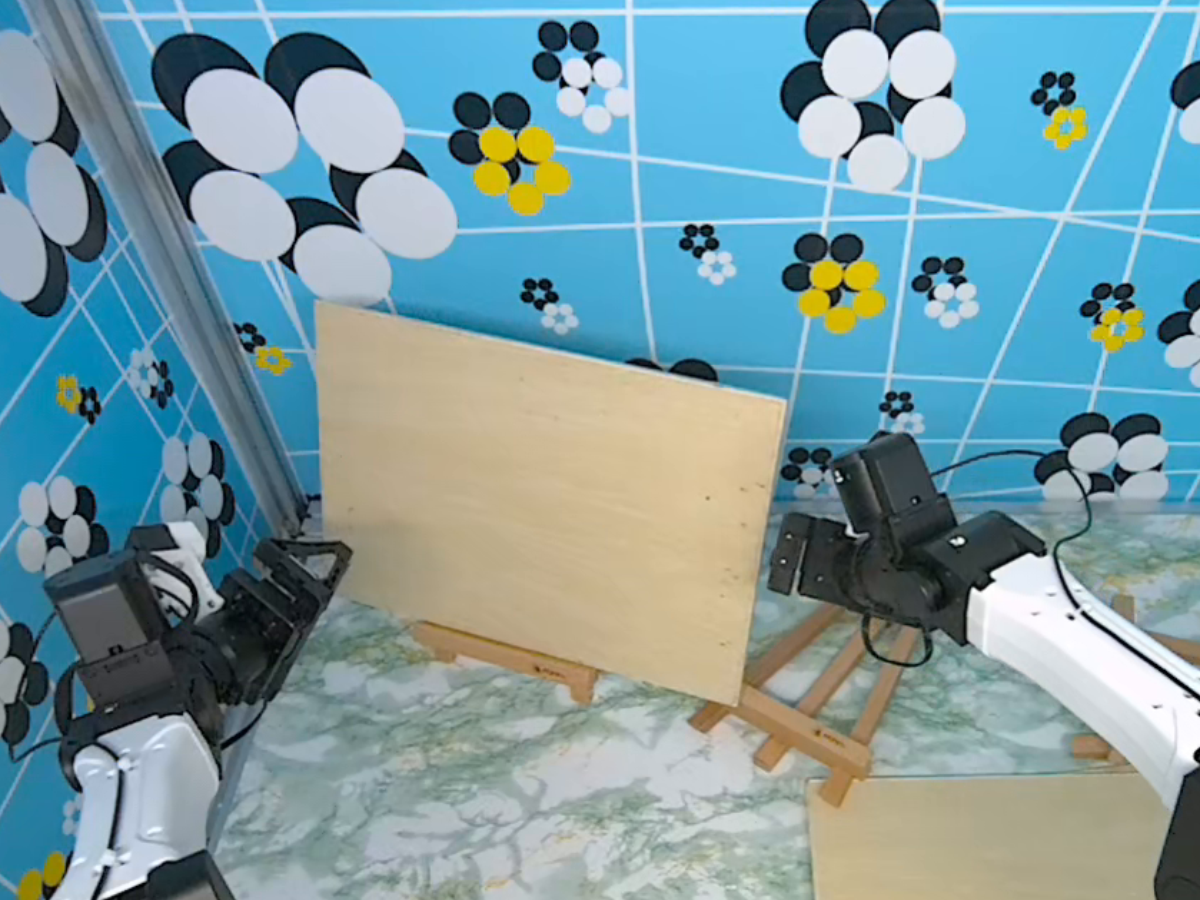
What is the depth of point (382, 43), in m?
0.88
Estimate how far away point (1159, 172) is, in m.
0.96
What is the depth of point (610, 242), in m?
1.01
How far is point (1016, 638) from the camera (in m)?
0.65
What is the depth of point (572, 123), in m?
0.93
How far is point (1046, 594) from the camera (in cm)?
64.4
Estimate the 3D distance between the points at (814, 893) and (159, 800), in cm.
54.9
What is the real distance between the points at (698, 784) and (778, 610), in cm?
23.1
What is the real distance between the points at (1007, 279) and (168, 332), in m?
0.82
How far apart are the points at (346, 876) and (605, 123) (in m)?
0.71
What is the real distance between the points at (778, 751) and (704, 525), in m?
0.24
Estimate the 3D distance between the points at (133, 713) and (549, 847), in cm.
41.5
